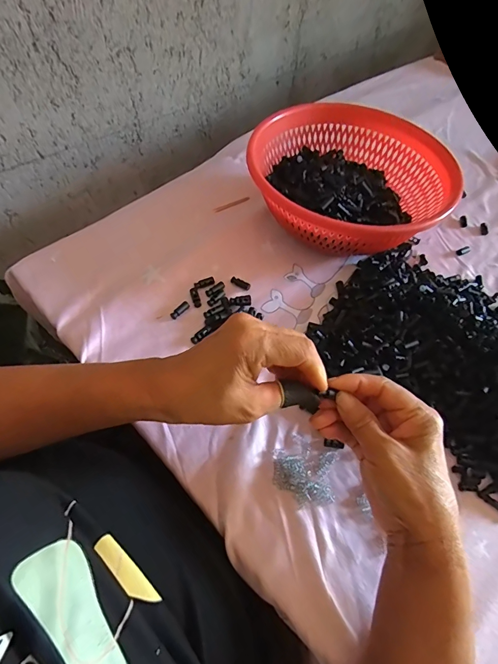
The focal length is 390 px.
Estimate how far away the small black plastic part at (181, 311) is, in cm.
44.7
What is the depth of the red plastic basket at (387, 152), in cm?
51.4
